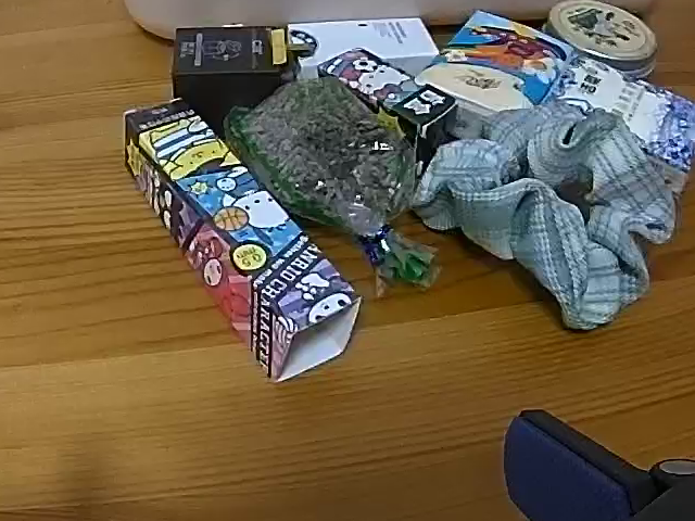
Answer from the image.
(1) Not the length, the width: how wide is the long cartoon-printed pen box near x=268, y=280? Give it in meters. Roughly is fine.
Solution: approximately 0.03 m
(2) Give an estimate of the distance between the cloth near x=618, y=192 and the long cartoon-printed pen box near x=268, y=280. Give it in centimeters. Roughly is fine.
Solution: approximately 11 cm
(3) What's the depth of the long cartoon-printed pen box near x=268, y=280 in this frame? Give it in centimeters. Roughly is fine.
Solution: approximately 23 cm
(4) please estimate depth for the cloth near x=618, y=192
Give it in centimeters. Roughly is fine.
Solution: approximately 24 cm
